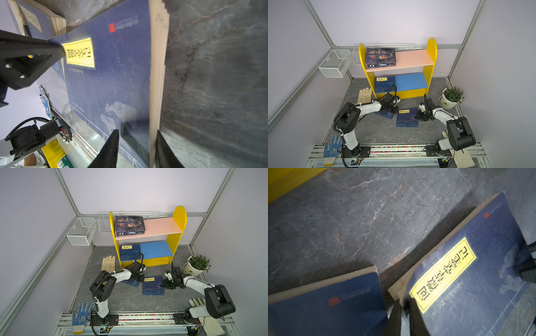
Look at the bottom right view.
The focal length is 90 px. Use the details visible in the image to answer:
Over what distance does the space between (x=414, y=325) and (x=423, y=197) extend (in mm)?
125

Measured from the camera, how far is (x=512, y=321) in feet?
0.61

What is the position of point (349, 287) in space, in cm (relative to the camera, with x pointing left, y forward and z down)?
(4.3, 7.5, 2.7)

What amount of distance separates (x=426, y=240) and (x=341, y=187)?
0.343 ft

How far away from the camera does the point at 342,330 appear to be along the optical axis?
3.01 inches

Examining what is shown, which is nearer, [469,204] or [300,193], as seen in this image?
[300,193]

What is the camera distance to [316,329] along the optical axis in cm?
7.0

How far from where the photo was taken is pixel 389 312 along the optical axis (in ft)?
0.35

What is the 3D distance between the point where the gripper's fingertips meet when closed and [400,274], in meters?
0.03

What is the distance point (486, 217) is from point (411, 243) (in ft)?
0.33

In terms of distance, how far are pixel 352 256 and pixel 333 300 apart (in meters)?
0.04

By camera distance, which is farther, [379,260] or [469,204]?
[469,204]

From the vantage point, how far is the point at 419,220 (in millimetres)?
118

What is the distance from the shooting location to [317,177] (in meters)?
0.09

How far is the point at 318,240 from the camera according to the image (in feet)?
0.28

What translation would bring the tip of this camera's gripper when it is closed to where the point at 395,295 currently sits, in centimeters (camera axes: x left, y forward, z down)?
(0.8, 0.7, -0.6)

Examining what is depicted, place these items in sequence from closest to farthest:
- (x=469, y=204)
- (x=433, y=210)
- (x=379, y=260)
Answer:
(x=379, y=260), (x=433, y=210), (x=469, y=204)

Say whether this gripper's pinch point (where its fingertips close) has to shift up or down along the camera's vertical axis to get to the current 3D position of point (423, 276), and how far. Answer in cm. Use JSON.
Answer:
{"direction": "up", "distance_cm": 2.5}

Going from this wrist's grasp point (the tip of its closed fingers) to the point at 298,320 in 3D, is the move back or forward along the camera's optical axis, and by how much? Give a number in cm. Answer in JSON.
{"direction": "back", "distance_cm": 2.9}

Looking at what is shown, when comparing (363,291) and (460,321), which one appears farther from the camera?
(460,321)

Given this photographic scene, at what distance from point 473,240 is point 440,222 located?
45 mm

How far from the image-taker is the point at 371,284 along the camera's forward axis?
80mm

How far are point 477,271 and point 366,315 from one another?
13.4cm

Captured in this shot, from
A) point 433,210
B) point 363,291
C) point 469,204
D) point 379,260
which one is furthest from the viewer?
point 469,204

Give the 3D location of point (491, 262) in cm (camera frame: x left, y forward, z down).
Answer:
(-11.8, 12.6, 1.5)

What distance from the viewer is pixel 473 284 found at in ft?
0.39

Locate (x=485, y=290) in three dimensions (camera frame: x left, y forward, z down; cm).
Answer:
(-10.7, 12.3, 4.8)
